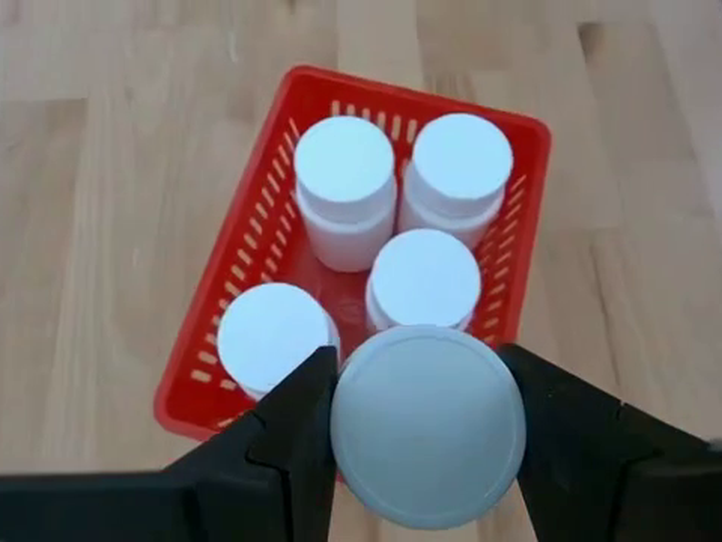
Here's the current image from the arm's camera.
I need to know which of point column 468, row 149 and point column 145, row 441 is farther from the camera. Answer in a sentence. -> Point column 145, row 441 lies farther out.
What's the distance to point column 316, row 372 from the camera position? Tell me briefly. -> Maybe 91 mm.
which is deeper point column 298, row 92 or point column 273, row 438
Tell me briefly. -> Point column 298, row 92.
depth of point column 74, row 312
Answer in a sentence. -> That's 226 mm.
